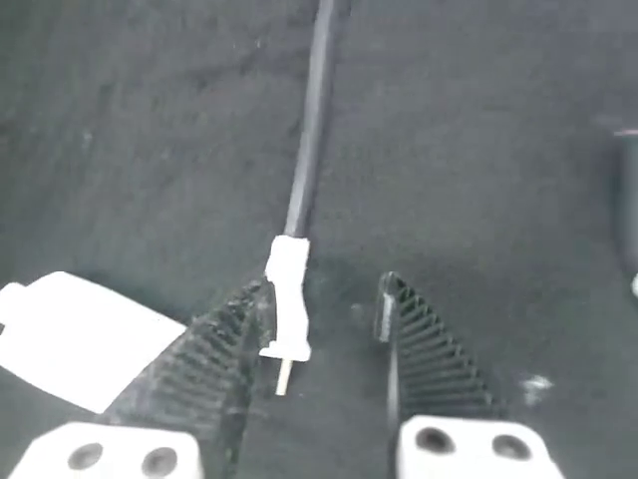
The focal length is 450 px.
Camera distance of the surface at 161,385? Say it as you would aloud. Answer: Three inches
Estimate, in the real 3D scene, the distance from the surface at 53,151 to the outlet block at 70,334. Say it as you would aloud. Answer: Two inches
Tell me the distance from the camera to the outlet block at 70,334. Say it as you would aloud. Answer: Six inches
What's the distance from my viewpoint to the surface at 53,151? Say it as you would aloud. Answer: Six inches
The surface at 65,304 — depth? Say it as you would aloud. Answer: Six inches
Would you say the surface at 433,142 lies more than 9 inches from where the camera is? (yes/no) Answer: No
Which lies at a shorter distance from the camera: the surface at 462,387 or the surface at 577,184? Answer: The surface at 462,387
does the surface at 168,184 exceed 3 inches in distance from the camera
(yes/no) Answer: Yes
